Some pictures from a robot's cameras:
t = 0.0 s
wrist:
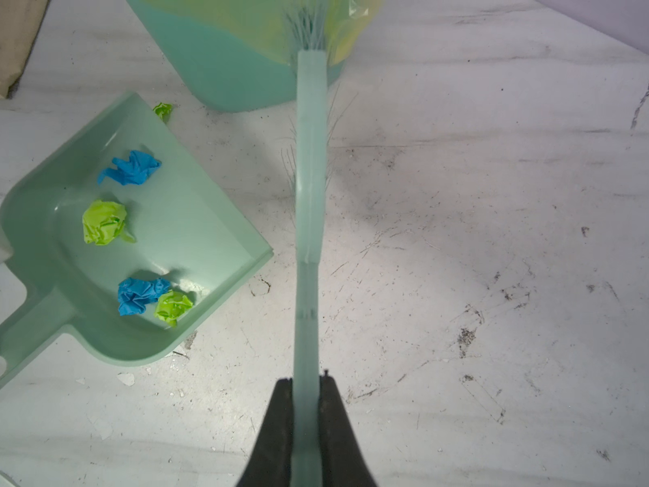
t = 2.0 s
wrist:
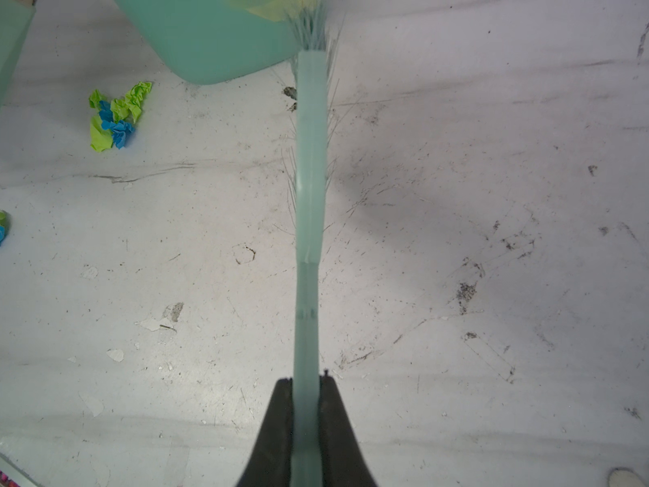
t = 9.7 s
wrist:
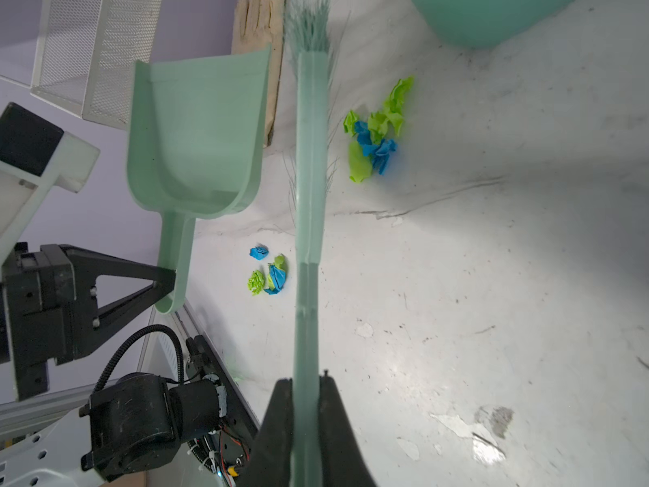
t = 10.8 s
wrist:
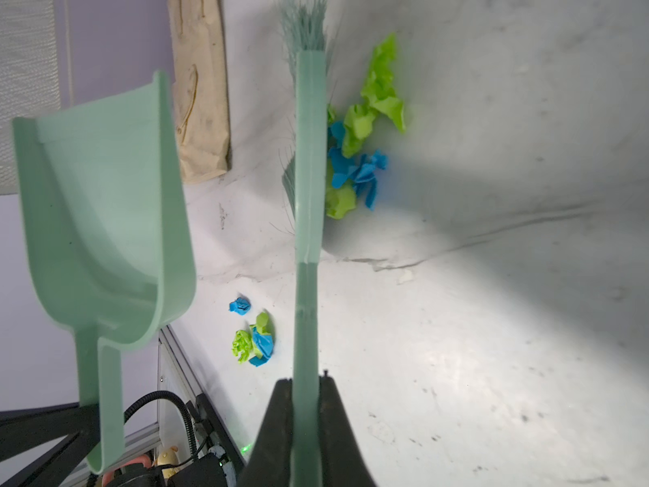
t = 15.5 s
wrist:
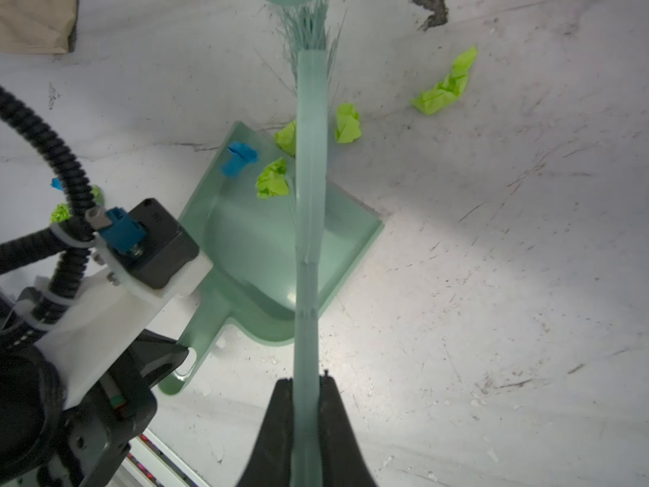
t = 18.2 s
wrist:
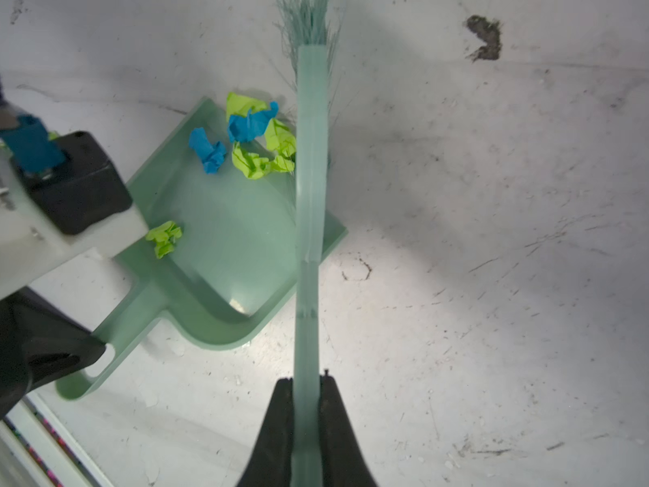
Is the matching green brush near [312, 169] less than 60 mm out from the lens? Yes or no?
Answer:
No.
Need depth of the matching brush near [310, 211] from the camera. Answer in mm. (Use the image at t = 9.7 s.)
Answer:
88 mm.
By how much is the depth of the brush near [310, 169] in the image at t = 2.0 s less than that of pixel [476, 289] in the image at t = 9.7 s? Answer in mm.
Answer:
110 mm.
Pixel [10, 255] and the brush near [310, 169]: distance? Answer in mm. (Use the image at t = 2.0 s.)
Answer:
385 mm.
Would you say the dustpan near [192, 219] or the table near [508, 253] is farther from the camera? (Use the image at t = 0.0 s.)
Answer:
The table.
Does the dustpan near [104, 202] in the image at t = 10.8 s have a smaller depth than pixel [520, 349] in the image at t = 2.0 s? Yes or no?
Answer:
Yes.
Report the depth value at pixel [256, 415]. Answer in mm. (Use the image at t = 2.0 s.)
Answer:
251 mm.
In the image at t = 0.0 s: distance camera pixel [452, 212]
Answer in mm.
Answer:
306 mm.
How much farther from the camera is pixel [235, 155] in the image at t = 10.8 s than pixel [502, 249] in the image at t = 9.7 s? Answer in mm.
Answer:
85 mm.
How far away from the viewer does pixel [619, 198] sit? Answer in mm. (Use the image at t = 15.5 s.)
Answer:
188 mm.
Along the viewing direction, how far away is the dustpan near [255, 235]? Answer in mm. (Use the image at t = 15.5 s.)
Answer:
240 mm.
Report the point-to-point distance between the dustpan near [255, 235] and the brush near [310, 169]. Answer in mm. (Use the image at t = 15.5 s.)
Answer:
164 mm.
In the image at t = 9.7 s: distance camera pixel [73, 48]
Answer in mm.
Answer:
330 mm.
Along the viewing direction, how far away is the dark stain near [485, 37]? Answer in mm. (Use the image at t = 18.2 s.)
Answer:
190 mm.
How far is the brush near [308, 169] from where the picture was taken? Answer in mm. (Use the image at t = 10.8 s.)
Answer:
87 mm.
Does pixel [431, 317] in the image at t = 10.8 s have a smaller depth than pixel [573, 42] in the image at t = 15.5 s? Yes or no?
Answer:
Yes.
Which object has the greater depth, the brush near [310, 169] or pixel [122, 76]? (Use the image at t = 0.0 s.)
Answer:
Pixel [122, 76].
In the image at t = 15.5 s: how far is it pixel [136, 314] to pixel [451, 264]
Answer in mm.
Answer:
203 mm.
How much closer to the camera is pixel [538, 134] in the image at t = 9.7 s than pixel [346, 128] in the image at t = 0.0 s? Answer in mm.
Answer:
129 mm.
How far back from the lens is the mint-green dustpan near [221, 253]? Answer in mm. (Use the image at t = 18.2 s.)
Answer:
209 mm.
